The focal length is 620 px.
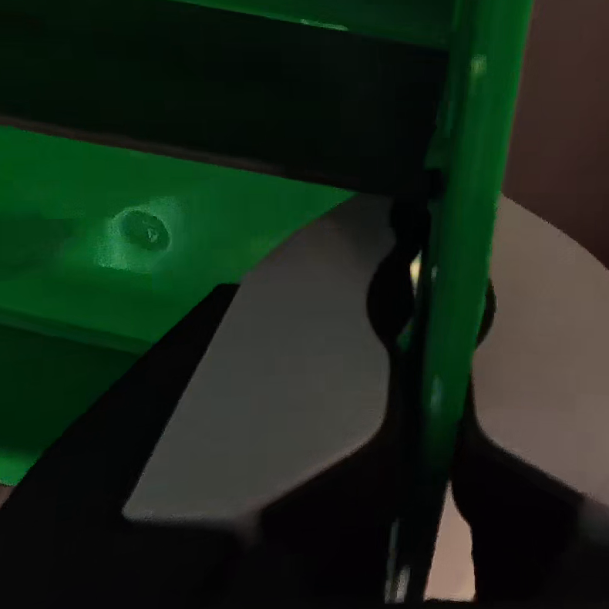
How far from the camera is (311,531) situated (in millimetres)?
73

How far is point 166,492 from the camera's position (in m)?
0.075

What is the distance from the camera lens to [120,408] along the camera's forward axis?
3.36 inches

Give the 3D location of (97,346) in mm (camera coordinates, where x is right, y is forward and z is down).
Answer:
(-65, 235, 12)

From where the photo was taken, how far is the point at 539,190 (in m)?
0.223

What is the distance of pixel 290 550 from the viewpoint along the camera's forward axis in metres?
0.073

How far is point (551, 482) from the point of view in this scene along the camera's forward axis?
66 millimetres

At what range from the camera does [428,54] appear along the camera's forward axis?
0.134m

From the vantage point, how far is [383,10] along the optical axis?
0.451 ft

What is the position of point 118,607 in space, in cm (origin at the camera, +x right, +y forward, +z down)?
(-1.5, 6.6, 2.7)

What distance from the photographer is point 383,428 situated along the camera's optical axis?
7.6 centimetres
